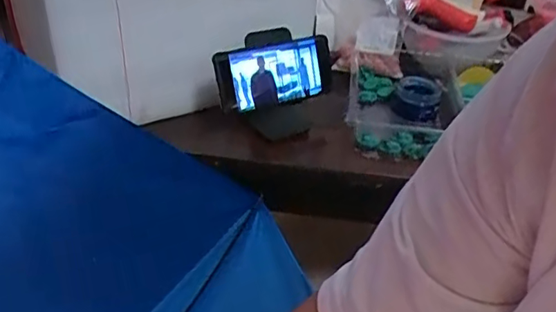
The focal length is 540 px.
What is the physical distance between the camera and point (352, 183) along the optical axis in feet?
2.126

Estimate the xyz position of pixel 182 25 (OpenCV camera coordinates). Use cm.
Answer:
(-11.9, -16.3, 67.0)

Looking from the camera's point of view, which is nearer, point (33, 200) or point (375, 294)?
point (375, 294)

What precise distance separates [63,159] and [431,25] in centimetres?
55.8

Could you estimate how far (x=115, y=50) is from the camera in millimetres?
752

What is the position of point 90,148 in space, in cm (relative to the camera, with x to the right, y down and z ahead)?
(-14.5, -0.6, 41.5)

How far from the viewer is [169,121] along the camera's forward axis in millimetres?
672

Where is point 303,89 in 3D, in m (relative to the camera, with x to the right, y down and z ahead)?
(0.031, -0.082, 0.664)

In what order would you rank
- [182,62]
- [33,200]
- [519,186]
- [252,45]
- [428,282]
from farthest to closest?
[182,62] > [252,45] > [33,200] > [428,282] > [519,186]

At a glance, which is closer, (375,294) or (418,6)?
(375,294)

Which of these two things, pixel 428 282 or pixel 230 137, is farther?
pixel 230 137

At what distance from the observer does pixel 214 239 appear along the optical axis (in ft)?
1.438

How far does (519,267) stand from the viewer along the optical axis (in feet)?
0.864

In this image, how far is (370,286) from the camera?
314 millimetres

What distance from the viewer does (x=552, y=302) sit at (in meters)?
0.245

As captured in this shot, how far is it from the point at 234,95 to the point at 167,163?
0.680 ft

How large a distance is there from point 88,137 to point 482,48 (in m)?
0.580

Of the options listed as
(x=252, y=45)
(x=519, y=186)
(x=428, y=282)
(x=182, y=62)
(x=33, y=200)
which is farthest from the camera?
(x=182, y=62)

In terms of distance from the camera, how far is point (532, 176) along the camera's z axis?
9.23 inches

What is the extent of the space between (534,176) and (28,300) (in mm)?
323

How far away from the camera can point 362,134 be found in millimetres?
659

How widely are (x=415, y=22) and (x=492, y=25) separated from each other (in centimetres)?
11.4

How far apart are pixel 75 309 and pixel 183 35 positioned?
16.13 inches
